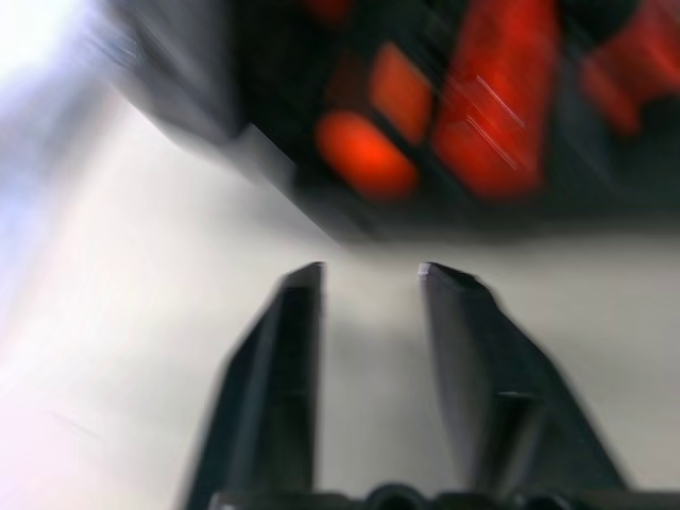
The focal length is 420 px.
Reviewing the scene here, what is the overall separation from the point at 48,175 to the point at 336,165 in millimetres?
150

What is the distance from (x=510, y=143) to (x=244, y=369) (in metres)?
0.081

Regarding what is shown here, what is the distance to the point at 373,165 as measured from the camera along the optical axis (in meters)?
0.110

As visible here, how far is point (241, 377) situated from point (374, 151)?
6.7cm

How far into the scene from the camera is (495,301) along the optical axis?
0.082 metres

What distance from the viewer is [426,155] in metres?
0.110

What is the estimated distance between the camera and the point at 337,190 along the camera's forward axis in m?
0.112

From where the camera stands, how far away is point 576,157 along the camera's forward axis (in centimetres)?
9.9

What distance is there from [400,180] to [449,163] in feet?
0.044

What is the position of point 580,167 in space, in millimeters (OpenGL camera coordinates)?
(57, 21, -99)

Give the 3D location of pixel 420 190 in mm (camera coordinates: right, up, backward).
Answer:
(21, 18, -114)

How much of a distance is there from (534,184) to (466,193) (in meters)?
0.017

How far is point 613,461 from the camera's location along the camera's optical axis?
63 mm

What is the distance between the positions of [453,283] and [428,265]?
16 mm

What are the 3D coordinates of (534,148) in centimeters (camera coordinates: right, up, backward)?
(4.7, 2.6, -10.1)

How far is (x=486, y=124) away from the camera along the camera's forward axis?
10.4cm

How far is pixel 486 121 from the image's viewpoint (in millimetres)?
104

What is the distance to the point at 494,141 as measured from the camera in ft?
0.340
